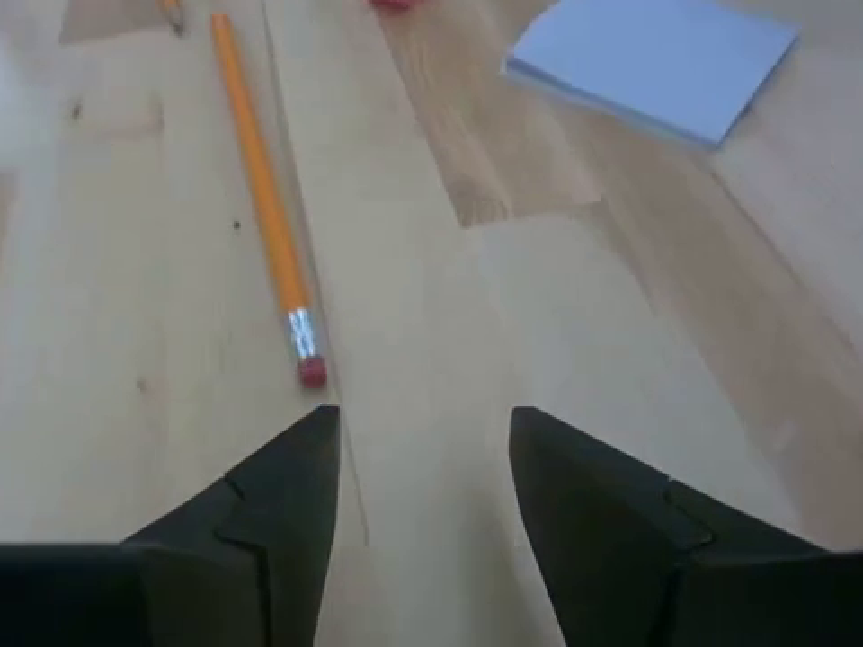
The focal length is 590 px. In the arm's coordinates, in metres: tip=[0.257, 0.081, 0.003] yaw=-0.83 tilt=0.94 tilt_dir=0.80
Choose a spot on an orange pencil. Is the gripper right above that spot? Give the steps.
Orange pencil: pixel (256, 160)
Where the gripper would land: (426, 471)
Gap right in the image ≈ -0.050 m
Gap up in the image ≈ 0.100 m
Image right, in the arm's axes = (cos(yaw), sin(yaw)) = (cos(-0.83), sin(-0.83)) = (0.675, -0.738)
Image up, in the arm's axes = (-sin(yaw), cos(yaw)) = (0.738, 0.675)
Move = gap right × image right + gap up × image up = -0.050 × (0.675, -0.738) + 0.100 × (0.738, 0.675) = (0.040, 0.104) m
Goal = tip + move = (0.257, 0.081) + (0.040, 0.104) = (0.297, 0.185) m
Length of the move = √(0.040² + 0.104²) = 0.111 m
Lined up (within 0.02 m)? 0.111 ≥ 0.02, so no
